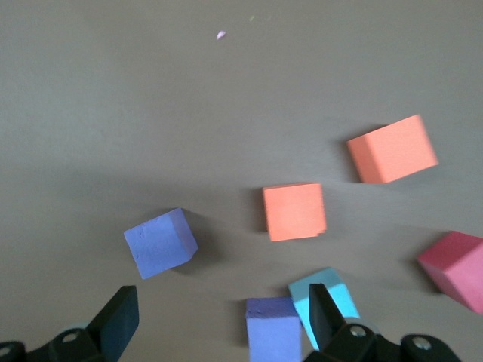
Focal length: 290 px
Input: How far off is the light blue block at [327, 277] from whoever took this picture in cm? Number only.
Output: 35.7
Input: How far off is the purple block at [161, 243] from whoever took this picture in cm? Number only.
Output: 32.9
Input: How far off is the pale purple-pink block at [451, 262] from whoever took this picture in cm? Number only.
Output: 32.2
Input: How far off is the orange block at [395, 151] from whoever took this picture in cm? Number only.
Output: 31.7
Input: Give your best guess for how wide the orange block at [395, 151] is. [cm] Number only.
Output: 5.8
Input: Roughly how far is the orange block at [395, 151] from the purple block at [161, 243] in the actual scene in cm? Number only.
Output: 27.7
